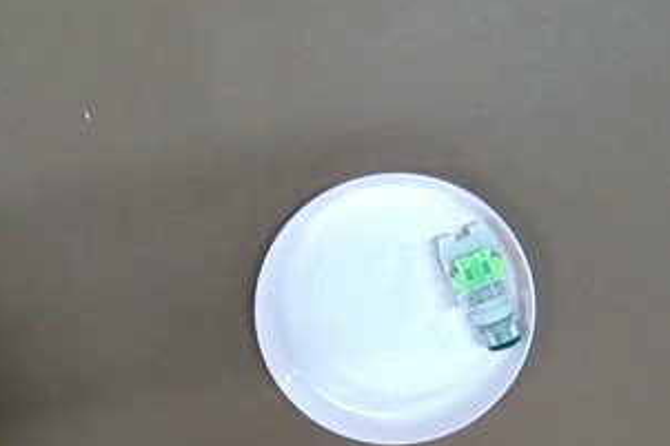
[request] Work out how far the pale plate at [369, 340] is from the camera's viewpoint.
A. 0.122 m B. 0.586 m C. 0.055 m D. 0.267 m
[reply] B
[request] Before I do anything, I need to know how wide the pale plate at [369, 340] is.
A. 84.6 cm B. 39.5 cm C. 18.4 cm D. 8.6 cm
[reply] C
